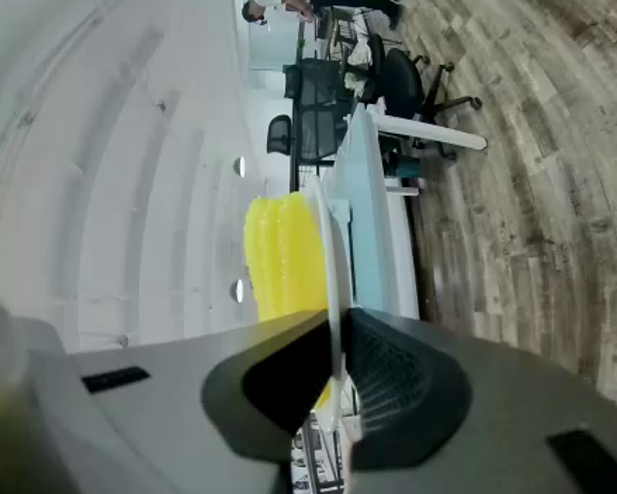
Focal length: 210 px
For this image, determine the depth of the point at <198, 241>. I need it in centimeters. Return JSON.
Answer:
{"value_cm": 533.8}
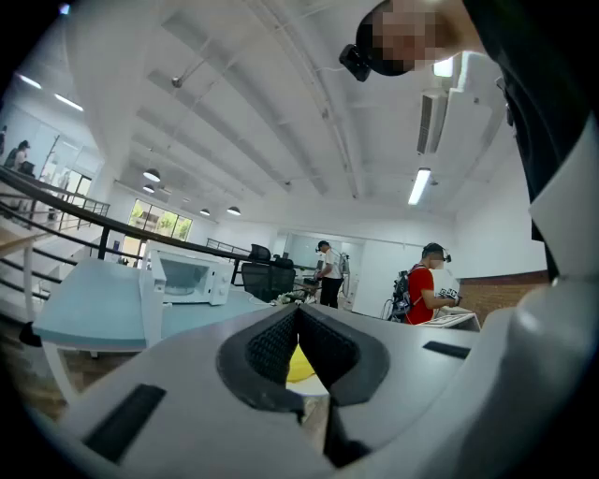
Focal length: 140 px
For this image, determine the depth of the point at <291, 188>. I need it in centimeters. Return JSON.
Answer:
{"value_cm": 496.4}
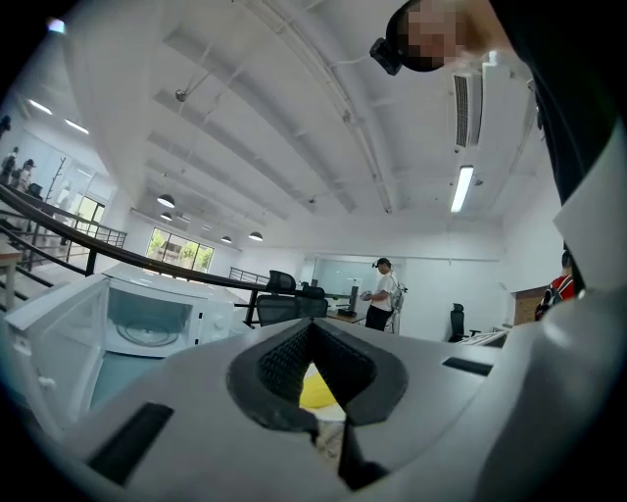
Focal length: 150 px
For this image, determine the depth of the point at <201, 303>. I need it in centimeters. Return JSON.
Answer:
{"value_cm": 42.9}
